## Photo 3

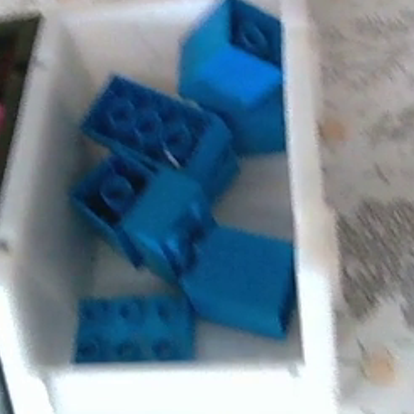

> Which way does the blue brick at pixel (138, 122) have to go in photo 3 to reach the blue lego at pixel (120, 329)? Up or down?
Down.
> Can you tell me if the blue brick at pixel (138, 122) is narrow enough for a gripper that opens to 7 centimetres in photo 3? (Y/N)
Y.
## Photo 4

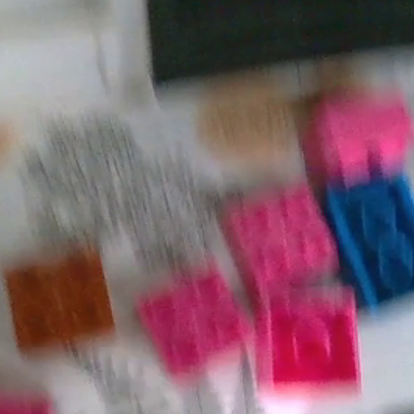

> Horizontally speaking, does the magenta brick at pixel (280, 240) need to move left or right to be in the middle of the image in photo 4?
Left.
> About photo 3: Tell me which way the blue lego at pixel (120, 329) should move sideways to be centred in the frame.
Right.
